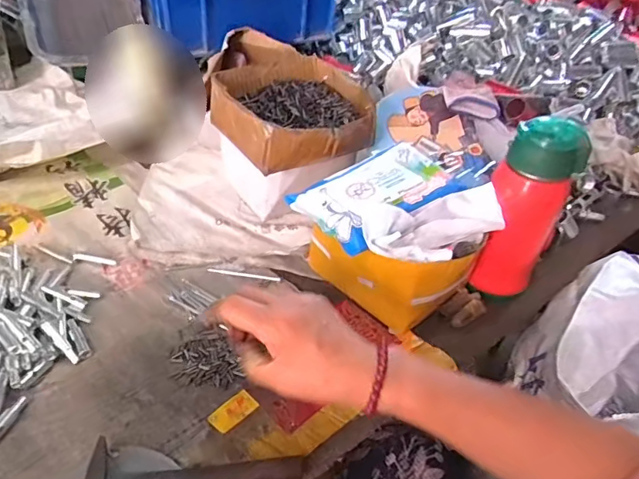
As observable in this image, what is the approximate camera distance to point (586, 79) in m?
0.91

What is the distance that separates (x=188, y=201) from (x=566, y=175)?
458 millimetres

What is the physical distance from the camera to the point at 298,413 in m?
0.46

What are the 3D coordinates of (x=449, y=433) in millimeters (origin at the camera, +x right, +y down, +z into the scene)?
(104, 156, 391)

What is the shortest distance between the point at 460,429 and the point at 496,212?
24.6cm

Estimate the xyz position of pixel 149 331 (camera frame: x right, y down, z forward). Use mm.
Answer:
(-182, 99, 524)

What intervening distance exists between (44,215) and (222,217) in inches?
8.84

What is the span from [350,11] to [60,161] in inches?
22.88

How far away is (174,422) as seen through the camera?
447 mm

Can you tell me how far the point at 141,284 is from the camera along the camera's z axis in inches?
22.62

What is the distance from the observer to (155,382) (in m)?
0.48

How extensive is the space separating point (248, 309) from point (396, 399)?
13.6 cm

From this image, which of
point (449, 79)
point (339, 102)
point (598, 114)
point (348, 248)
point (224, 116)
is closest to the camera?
point (348, 248)

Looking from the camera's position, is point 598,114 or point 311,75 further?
point 598,114

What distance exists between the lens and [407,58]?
2.423ft

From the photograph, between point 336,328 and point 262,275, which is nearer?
point 336,328

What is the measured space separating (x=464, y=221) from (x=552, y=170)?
0.313 ft

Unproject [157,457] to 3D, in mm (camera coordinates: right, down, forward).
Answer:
(-140, 189, 413)

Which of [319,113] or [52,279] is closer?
[52,279]

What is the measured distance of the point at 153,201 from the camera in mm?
679

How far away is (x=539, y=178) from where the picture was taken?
514 mm

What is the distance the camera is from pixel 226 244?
2.071ft

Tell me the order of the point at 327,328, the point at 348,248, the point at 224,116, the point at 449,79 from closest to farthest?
the point at 327,328
the point at 348,248
the point at 224,116
the point at 449,79
